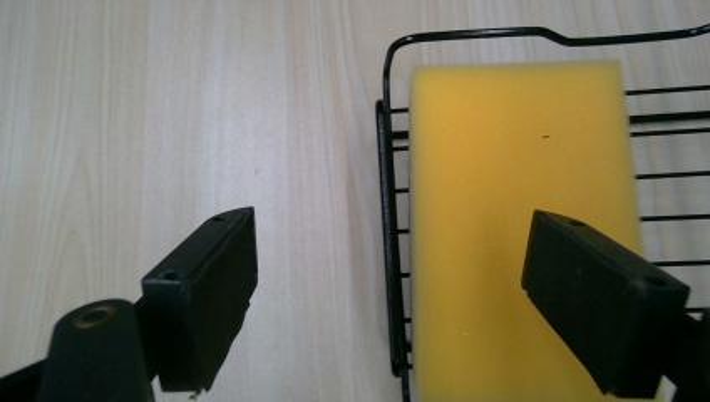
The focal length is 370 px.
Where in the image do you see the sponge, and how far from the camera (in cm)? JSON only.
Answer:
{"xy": [511, 208], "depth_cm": 12.0}

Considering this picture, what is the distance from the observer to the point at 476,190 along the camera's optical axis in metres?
0.12

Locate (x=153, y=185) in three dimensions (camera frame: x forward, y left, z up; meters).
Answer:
(0.197, 0.109, 0.008)

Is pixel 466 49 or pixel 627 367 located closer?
pixel 627 367

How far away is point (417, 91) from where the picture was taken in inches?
5.09

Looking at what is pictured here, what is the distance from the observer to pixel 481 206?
121 millimetres

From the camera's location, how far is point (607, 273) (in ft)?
0.23

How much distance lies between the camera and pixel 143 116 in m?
0.20

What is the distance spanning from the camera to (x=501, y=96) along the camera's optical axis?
0.12m

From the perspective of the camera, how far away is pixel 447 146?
0.12 meters

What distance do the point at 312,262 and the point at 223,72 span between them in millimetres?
118

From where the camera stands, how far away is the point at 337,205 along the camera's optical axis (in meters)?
0.19

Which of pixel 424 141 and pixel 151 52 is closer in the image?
pixel 424 141

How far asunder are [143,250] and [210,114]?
81mm

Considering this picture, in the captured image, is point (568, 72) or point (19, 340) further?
point (19, 340)

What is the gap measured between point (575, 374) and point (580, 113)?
0.08 meters

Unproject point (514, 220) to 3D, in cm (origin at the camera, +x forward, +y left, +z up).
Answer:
(12.0, -5.3, -0.6)

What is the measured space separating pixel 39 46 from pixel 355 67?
7.50 inches
